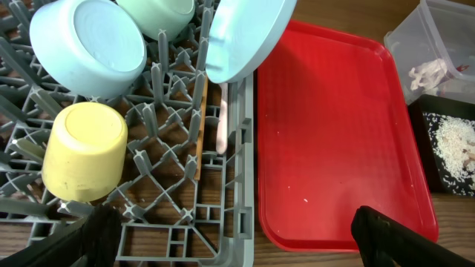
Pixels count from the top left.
<question>Compute the real length of the yellow cup at (x=83, y=164). Tell me briefly.</question>
<answer>The overall length of the yellow cup at (x=83, y=164) works out to 9.2 cm.</answer>
